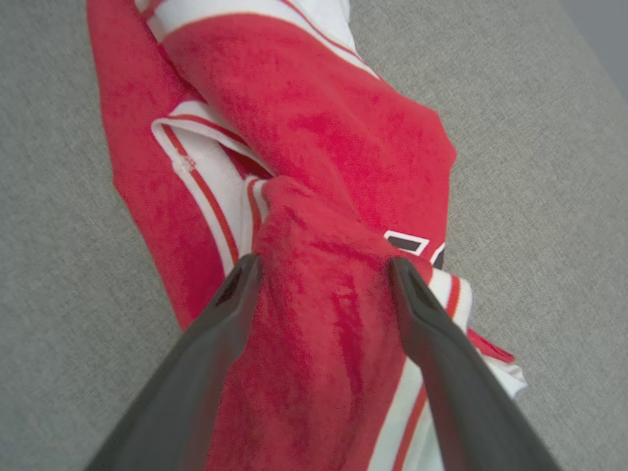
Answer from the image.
Operator: please estimate depth for point 328,191
Use centimeters.
Robot: In this image, the depth of point 328,191 is roughly 11.7cm.
Operator: Given 30cm, is point 448,245 nearer the camera than that? True or false?
Robot: True.
Operator: From where the camera is, is point 238,294 the more distant one compared to point 79,61? True or false?
Robot: False.
Operator: Looking at this photo, what's the depth of point 108,270 in centimeters?
Robot: The distance from the camera to point 108,270 is 14.0cm.
